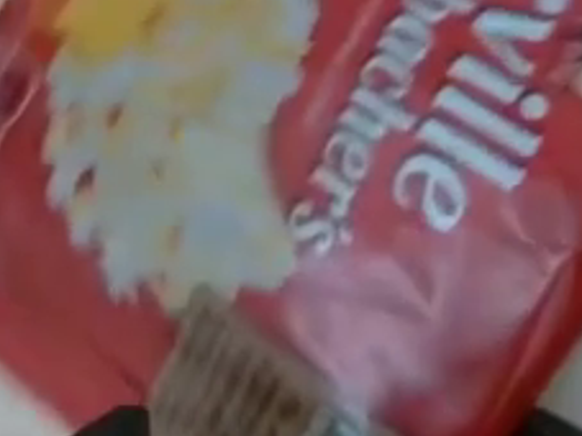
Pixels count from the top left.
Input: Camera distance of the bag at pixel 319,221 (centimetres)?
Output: 11.3 centimeters
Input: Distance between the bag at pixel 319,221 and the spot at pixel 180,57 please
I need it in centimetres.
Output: 3.4 centimeters
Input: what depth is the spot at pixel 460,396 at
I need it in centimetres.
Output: 10.2 centimeters
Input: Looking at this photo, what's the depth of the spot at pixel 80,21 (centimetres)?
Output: 13.2 centimeters
